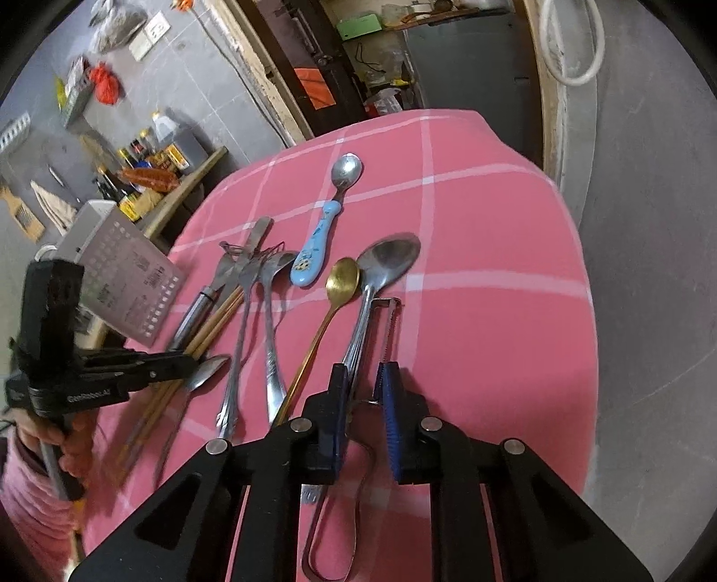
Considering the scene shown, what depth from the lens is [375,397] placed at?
121mm

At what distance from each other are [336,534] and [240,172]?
1.543 ft

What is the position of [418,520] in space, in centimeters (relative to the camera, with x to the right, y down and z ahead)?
(2.4, 9.2, 8.7)

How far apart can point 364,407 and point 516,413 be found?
69 millimetres

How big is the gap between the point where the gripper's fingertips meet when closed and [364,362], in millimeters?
8

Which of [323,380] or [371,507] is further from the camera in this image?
[323,380]

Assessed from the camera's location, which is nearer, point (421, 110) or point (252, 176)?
point (421, 110)

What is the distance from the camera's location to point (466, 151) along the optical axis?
199 millimetres

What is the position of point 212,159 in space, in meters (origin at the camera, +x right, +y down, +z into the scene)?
(-0.438, -0.423, 0.649)

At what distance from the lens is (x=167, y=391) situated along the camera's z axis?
0.18m

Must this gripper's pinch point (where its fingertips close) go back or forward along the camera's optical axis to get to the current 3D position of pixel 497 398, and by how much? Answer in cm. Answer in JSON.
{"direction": "back", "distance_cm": 2.7}

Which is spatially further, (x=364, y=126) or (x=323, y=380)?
(x=364, y=126)

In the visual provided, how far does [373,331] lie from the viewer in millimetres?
139

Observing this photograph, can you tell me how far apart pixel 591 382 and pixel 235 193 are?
42.6cm

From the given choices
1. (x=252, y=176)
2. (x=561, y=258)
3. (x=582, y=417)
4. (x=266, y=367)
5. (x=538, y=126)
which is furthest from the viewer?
(x=538, y=126)

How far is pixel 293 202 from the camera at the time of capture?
268 mm

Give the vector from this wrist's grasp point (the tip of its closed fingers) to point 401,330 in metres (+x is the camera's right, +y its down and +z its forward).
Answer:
(0.019, -0.023, 0.003)

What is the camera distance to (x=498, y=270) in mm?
130

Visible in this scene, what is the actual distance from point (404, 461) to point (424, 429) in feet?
0.04

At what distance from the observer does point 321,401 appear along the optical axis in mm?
92

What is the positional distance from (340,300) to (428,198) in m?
0.10

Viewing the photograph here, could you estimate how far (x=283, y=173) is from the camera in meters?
0.30

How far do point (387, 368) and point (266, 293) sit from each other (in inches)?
4.45

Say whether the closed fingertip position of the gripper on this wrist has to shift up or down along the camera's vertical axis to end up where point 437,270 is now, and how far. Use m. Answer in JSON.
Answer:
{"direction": "up", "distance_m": 0.053}

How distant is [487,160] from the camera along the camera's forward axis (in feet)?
0.60

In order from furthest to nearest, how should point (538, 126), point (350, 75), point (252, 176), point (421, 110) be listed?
point (350, 75) > point (538, 126) > point (252, 176) > point (421, 110)

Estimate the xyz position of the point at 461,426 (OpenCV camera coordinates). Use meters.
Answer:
(0.043, 0.053, 0.102)
